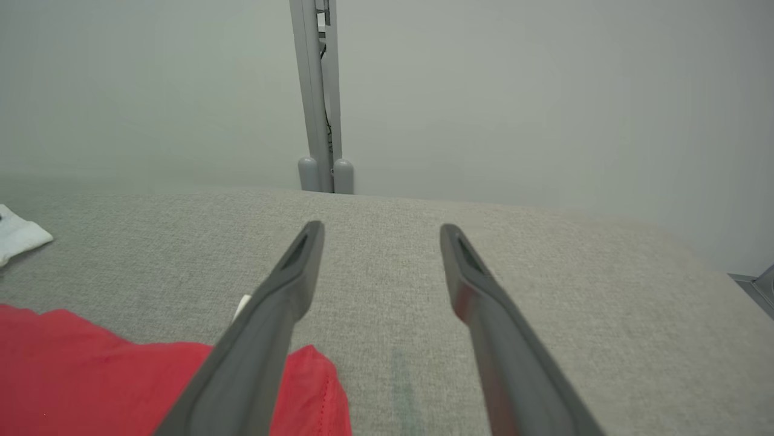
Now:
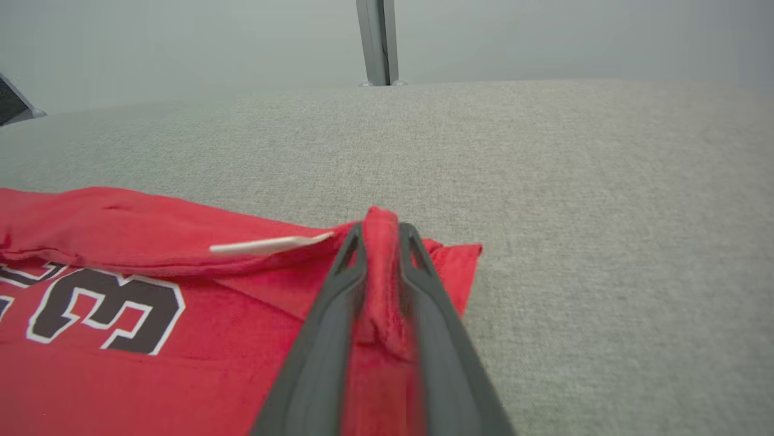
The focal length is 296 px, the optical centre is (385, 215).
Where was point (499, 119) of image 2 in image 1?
[418, 284]
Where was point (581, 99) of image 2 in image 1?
[508, 252]
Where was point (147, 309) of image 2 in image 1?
out of view
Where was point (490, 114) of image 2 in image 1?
[411, 273]
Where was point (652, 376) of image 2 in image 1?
out of view
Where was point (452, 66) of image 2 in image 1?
[396, 152]
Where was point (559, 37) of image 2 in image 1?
[498, 138]
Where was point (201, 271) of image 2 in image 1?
out of view
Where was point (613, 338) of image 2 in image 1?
out of view
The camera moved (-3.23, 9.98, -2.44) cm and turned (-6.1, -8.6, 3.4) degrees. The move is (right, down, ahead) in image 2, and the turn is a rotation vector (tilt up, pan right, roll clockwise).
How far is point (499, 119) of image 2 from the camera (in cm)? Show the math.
Match in image 1: (418, 284)
Lens distortion: small
Without the rotation = (418, 284) rotated by (6.1, 8.6, -3.4) degrees = (466, 250)
Parallax in y = 250 - 119 = 131 px
Pixels from centre = 250 - 215 = 35 px
Depth = (focal length · move down - pixels from centre · move ahead) / parallax = (296 · 9.98 - 35 · (-2.44)) / 131 = (2954.08 - (-85.4)) / 131 = 3039.48 / 131 = 23.2 cm
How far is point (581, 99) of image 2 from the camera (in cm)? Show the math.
Match in image 1: (508, 252)
Lens distortion: small
Without the rotation = (508, 252) rotated by (6.1, 8.6, -3.4) degrees = (564, 213)
Parallax in y = 213 - 99 = 114 px
Pixels from centre = 213 - 215 = -2 px
Depth = (focal length · move down - pixels from centre · move ahead) / parallax = (296 · 9.98 - (-2) · (-2.44)) / 114 = (2954.08 - 4.88) / 114 = 2949.2 / 114 = 25.9 cm
